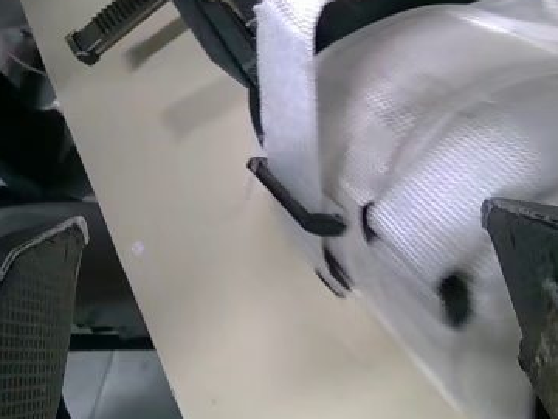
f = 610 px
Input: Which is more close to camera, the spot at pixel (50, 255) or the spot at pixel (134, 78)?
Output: the spot at pixel (50, 255)
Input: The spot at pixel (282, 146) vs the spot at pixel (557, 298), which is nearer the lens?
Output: the spot at pixel (557, 298)
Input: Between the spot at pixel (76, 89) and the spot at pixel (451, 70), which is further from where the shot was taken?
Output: the spot at pixel (76, 89)
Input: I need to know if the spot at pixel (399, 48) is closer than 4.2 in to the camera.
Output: no
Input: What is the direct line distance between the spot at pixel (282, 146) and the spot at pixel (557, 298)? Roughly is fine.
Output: 3 in
